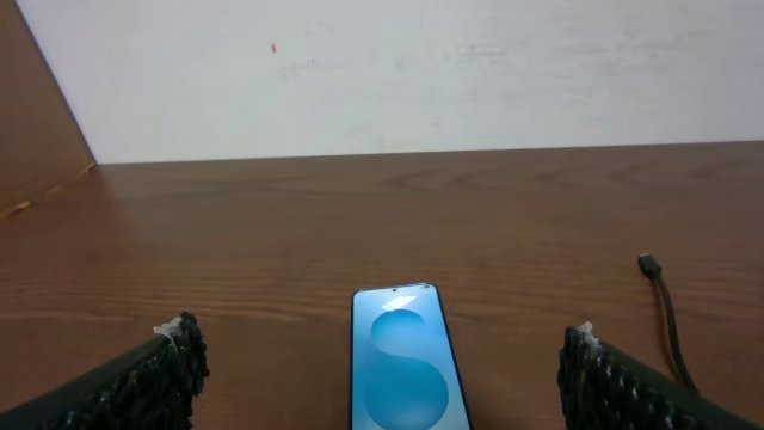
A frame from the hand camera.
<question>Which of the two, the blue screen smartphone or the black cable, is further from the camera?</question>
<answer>the black cable</answer>
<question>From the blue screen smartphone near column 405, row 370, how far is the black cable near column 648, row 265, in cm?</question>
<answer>24.2 cm</answer>
